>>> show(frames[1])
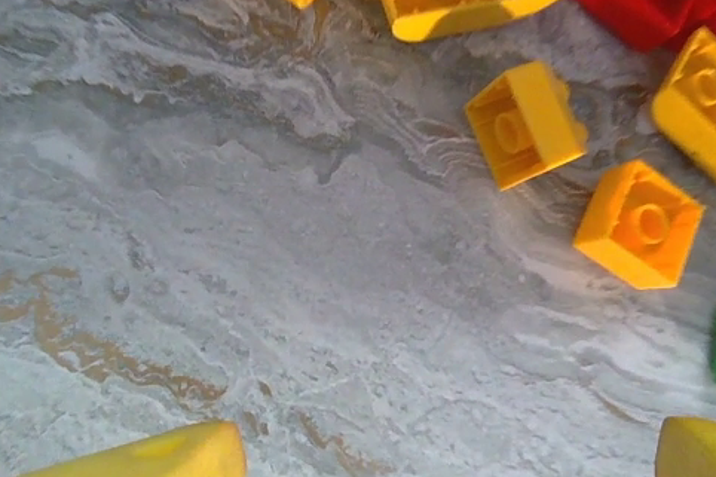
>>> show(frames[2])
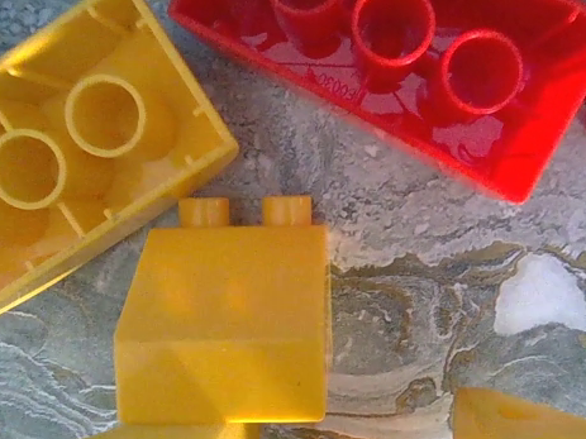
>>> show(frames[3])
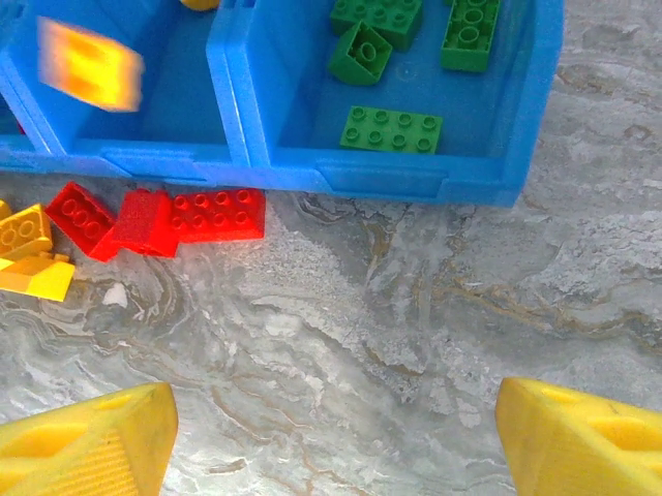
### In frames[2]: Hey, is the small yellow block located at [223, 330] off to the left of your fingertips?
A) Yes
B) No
A

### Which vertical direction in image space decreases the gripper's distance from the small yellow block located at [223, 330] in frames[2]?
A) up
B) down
A

